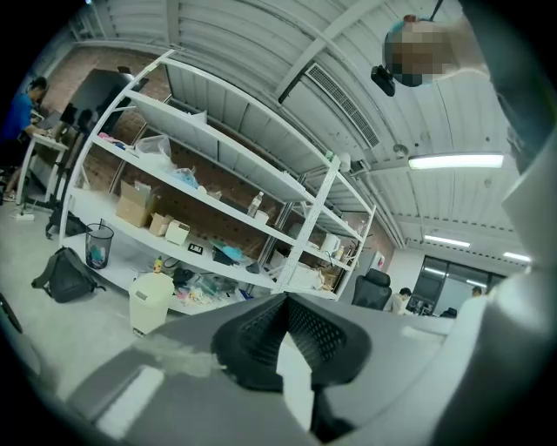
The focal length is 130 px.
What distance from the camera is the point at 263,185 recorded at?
1.429 meters

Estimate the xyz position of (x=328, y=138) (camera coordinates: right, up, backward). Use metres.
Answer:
(0.642, 1.215, -1.599)

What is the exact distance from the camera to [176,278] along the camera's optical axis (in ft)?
3.058

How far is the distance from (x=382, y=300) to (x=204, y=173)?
2587mm

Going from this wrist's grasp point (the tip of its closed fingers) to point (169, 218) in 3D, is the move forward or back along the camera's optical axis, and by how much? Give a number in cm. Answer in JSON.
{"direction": "forward", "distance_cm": 69.7}

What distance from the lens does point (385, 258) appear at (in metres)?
3.673

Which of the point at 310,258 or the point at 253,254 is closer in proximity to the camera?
the point at 253,254

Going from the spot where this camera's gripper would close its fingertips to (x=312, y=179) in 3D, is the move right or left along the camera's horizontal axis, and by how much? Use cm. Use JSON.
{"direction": "right", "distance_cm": 37.6}

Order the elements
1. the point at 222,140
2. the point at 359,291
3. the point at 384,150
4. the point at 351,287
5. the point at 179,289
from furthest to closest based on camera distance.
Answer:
the point at 351,287
the point at 384,150
the point at 359,291
the point at 179,289
the point at 222,140

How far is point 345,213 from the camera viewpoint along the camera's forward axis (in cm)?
232.6

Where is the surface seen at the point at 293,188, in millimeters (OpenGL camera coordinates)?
(90, 300, -1042)

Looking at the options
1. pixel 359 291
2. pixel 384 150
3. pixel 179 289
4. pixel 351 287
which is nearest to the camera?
pixel 179 289

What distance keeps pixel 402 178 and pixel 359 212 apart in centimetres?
120.4

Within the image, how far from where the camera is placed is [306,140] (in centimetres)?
101.4

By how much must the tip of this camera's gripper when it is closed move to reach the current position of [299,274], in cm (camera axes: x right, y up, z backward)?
(15.6, -42.0, -110.1)

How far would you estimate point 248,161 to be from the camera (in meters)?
0.990

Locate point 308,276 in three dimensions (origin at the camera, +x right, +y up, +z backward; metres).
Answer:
(0.261, -0.517, -1.269)

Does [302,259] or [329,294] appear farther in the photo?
[302,259]

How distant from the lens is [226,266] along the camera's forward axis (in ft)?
3.128

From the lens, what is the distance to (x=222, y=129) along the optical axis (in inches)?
48.04

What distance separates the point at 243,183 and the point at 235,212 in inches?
28.54

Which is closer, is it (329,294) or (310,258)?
(329,294)

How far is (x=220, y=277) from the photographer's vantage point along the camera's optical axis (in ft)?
4.028

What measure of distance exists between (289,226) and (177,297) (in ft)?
4.713

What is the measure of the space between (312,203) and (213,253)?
937mm

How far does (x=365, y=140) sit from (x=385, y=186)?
1.443 m

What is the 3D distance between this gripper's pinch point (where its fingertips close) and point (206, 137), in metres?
1.164
